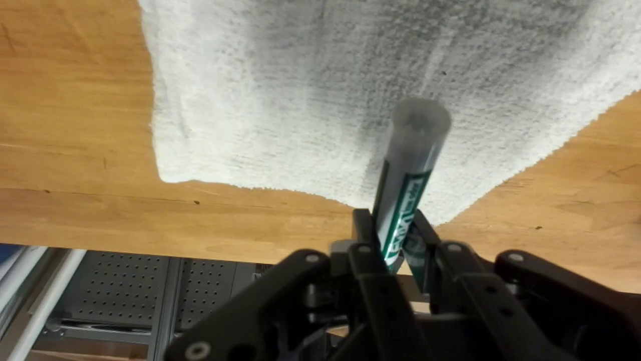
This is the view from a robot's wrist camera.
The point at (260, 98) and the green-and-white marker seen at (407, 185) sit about 9.3 cm from each other.
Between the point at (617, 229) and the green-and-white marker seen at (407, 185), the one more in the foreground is the green-and-white marker seen at (407, 185).
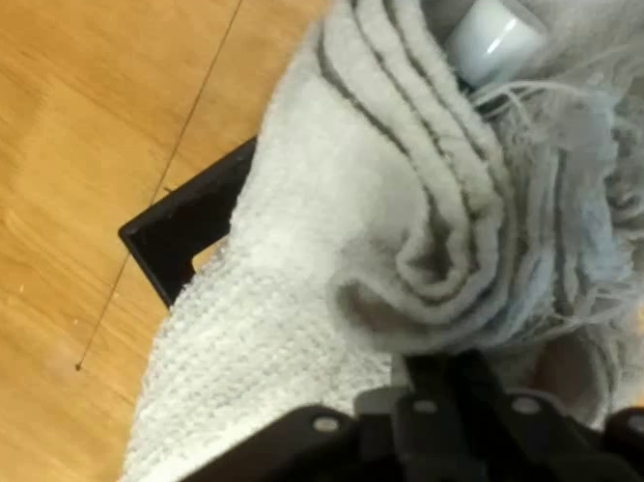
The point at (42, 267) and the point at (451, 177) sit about 33.7 cm from each other.
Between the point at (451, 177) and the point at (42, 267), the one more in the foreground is the point at (451, 177).
